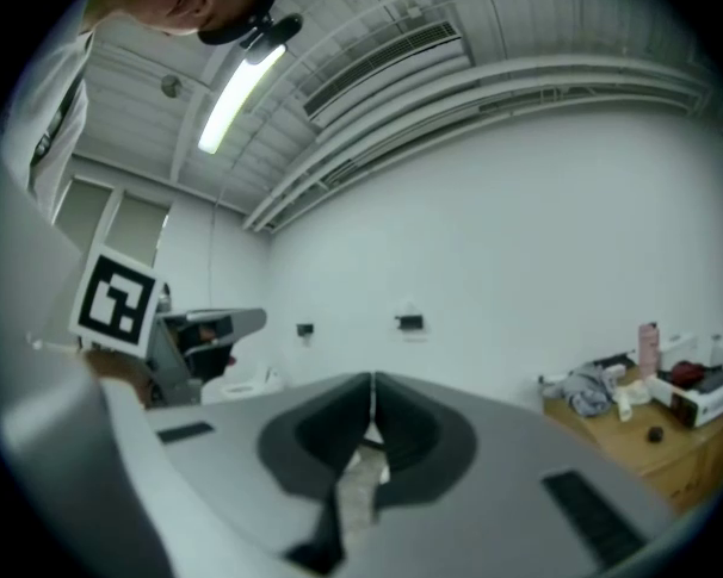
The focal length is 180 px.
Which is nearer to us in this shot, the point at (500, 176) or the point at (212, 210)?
the point at (500, 176)

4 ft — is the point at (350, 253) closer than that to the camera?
no

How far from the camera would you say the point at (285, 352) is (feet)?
roughly 6.9 ft

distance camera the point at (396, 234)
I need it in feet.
roughly 4.6 ft

